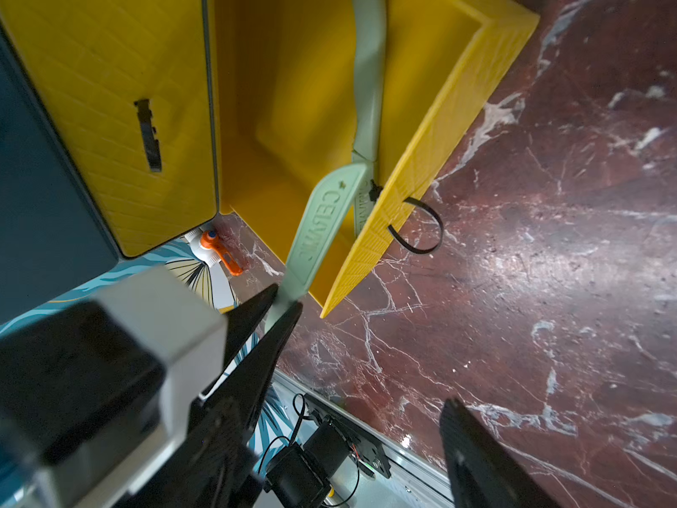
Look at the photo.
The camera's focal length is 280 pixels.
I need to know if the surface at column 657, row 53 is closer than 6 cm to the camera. no
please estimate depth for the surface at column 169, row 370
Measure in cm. 7 cm
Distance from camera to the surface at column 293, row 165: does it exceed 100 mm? yes
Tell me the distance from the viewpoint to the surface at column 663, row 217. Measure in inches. 5 in
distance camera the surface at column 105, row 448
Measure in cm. 6 cm
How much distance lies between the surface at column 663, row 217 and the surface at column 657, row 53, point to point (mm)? 57 mm
